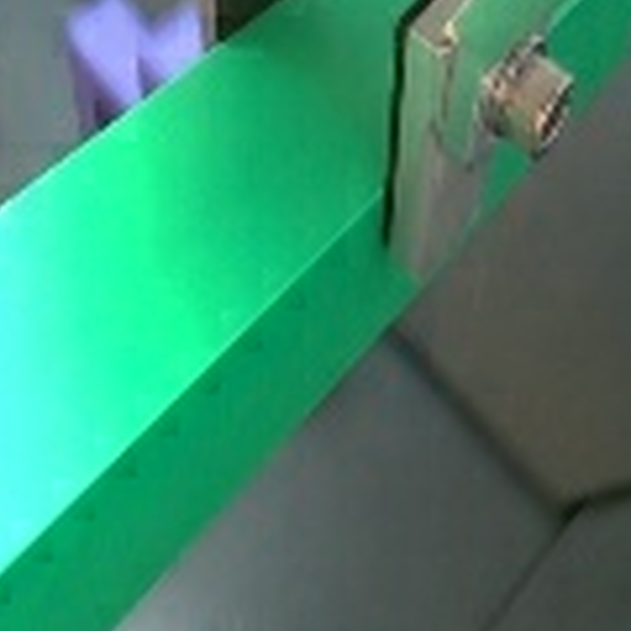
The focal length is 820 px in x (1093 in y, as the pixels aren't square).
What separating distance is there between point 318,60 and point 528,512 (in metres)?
0.27

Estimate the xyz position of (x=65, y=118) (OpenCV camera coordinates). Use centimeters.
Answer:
(-14.2, -8.4, 46.0)

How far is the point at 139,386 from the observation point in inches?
4.43

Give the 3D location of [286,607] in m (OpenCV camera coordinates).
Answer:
(-0.013, 0.093, 0.350)

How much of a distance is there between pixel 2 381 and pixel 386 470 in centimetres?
28.6

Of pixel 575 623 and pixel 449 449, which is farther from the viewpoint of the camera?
pixel 449 449

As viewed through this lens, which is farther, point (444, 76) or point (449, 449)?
point (449, 449)

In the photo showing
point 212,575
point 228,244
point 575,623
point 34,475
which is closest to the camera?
point 34,475

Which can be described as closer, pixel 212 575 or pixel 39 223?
pixel 39 223

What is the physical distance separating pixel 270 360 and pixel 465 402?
0.904 ft

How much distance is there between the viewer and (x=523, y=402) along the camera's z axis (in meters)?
0.38

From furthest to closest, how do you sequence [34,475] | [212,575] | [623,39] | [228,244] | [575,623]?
1. [212,575]
2. [575,623]
3. [623,39]
4. [228,244]
5. [34,475]

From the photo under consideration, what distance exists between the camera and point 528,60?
0.368 feet

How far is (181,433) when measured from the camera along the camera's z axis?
4.68 inches

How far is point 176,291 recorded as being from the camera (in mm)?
121

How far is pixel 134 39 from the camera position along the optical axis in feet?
1.29

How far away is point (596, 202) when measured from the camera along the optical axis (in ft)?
1.17

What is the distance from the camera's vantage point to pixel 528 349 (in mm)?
375

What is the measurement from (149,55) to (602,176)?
19.6cm

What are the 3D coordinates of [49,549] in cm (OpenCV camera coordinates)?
(-3.4, 2.3, 10.5)

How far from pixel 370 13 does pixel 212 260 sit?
56 millimetres

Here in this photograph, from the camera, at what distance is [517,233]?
0.37m
